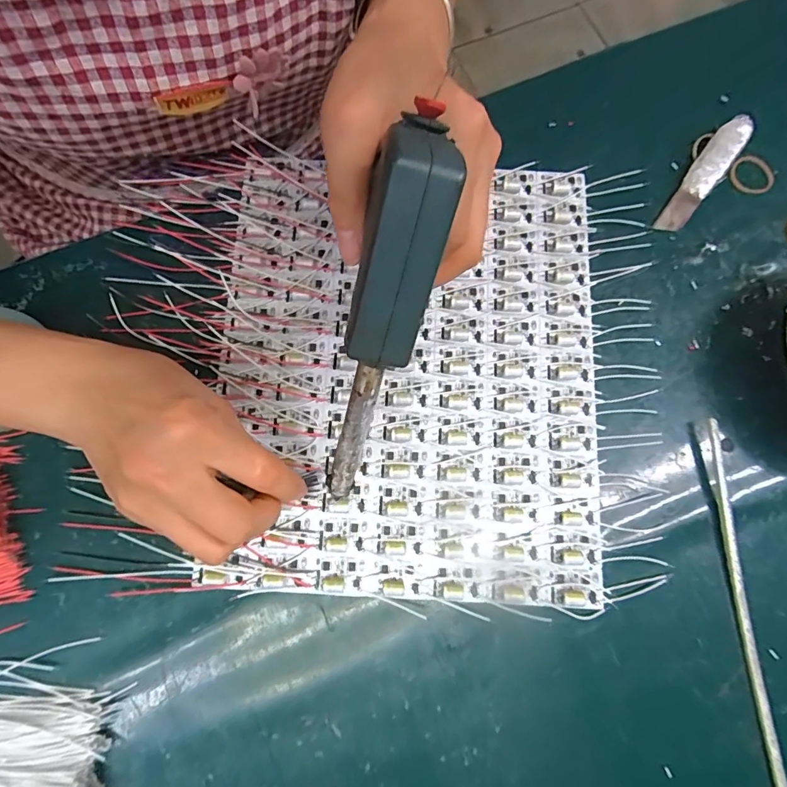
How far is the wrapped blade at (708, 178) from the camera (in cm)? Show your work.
Opposite edges: (748, 114), (666, 231)
Real size ≈ 10.3 cm
Size in pixels = sqrt((748 - 666)^2 + (231 - 114)^2) = 143 px
Focal length ≈ 440 px
Depth = focal length * real size / size in pixels = 440 * 10.3 / 143 = 31.7 cm
